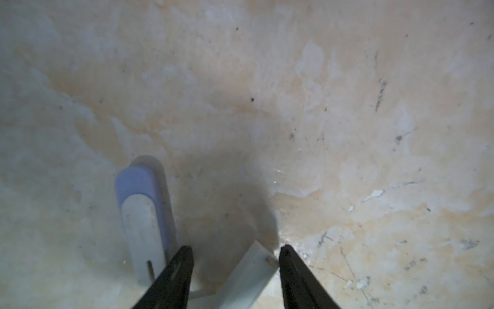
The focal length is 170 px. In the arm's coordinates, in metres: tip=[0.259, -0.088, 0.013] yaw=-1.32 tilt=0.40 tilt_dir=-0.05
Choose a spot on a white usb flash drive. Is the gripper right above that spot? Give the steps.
White usb flash drive: pixel (251, 269)
Going straight down, the gripper lands at: (239, 246)
Offset right in the image ≈ 0.006 m
Offset up in the image ≈ -0.008 m
Image right, in the arm's axes = (cos(yaw), sin(yaw)) = (cos(-1.32), sin(-1.32)) = (0.248, -0.969)
Image up, in the arm's axes = (-sin(yaw), cos(yaw)) = (0.969, 0.248)
Move = offset right × image right + offset up × image up = 0.006 × (0.248, -0.969) + (-0.008) × (0.969, 0.248) = (-0.006, -0.008) m
New position = tip + move = (0.259, -0.088) + (-0.006, -0.008) = (0.253, -0.096) m
Length of the move = √((-0.006)² + (-0.008)²) = 0.010 m
Lined up (within 0.02 m)? 0.010 < 0.02, so yes
